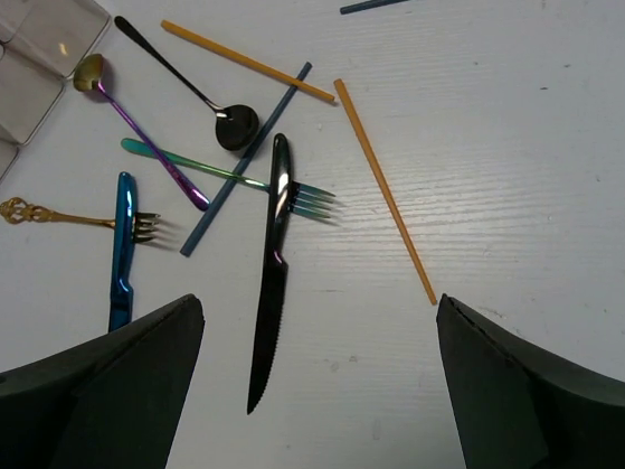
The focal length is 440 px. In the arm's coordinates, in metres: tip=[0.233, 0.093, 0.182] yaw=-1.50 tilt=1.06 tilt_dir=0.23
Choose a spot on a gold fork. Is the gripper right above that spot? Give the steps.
Gold fork: at (58, 216)
Spot straight below the gripper: (393, 316)
Gap right in the picture ≈ -0.308 m
Gap up in the picture ≈ 0.090 m
Picture right, in the arm's axes = (cos(yaw), sin(yaw)) = (cos(-1.50), sin(-1.50)) = (0.071, -0.997)
Picture up, in the arm's axes = (-sin(yaw), cos(yaw)) = (0.997, 0.071)
Move = gap right × picture right + gap up × picture up = -0.308 × (0.071, -0.997) + 0.090 × (0.997, 0.071) = (0.068, 0.313) m
Goal = tip + move = (0.233, 0.093) + (0.068, 0.313) = (0.301, 0.406) m
Length of the move = √(0.068² + 0.313²) = 0.320 m
Lined up (within 0.02 m)? 0.320 ≥ 0.02, so no
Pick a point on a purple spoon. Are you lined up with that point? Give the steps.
Purple spoon: at (172, 168)
Spot straight below the gripper: (393, 316)
Gap right in the picture ≈ -0.186 m
Gap up in the picture ≈ 0.124 m
Picture right, in the arm's axes = (cos(yaw), sin(yaw)) = (cos(-1.50), sin(-1.50)) = (0.071, -0.997)
Picture up, in the arm's axes = (-sin(yaw), cos(yaw)) = (0.997, 0.071)
Move = gap right × picture right + gap up × picture up = -0.186 × (0.071, -0.997) + 0.124 × (0.997, 0.071) = (0.110, 0.194) m
Goal = tip + move = (0.233, 0.093) + (0.110, 0.194) = (0.343, 0.287) m
Length of the move = √(0.110² + 0.194²) = 0.223 m
Lined up (within 0.02 m)? 0.223 ≥ 0.02, so no
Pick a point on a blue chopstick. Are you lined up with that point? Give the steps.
Blue chopstick: at (248, 156)
Spot straight below the gripper: (393, 316)
Gap right in the picture ≈ -0.115 m
Gap up in the picture ≈ 0.128 m
Picture right, in the arm's axes = (cos(yaw), sin(yaw)) = (cos(-1.50), sin(-1.50)) = (0.071, -0.997)
Picture up, in the arm's axes = (-sin(yaw), cos(yaw)) = (0.997, 0.071)
Move = gap right × picture right + gap up × picture up = -0.115 × (0.071, -0.997) + 0.128 × (0.997, 0.071) = (0.119, 0.124) m
Goal = tip + move = (0.233, 0.093) + (0.119, 0.124) = (0.352, 0.217) m
Length of the move = √(0.119² + 0.124²) = 0.172 m
Lined up (within 0.02 m)? 0.172 ≥ 0.02, so no
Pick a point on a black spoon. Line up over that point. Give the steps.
Black spoon: at (192, 88)
Spot straight below the gripper: (393, 316)
Gap right in the picture ≈ -0.170 m
Gap up in the picture ≈ 0.194 m
Picture right, in the arm's axes = (cos(yaw), sin(yaw)) = (cos(-1.50), sin(-1.50)) = (0.071, -0.997)
Picture up, in the arm's axes = (-sin(yaw), cos(yaw)) = (0.997, 0.071)
Move = gap right × picture right + gap up × picture up = -0.170 × (0.071, -0.997) + 0.194 × (0.997, 0.071) = (0.181, 0.183) m
Goal = tip + move = (0.233, 0.093) + (0.181, 0.183) = (0.414, 0.276) m
Length of the move = √(0.181² + 0.183²) = 0.257 m
Lined up already (within 0.02 m)? 0.257 ≥ 0.02, so no
